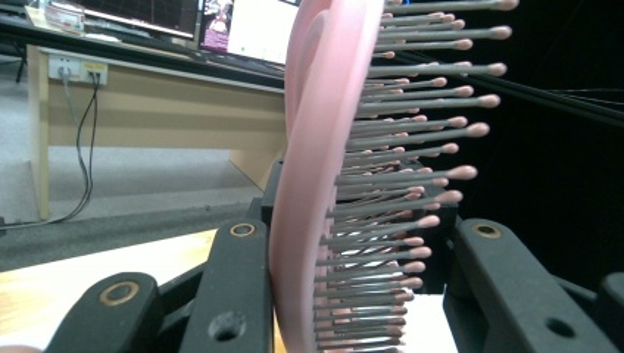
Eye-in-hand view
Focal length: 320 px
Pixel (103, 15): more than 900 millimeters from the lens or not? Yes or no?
yes
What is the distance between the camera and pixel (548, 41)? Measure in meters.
0.983 meters
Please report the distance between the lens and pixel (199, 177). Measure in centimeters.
205.4 centimeters
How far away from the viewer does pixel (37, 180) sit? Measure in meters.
1.345 meters
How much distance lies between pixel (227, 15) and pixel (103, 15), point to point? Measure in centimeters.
59.0 centimeters
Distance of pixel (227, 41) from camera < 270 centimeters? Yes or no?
yes
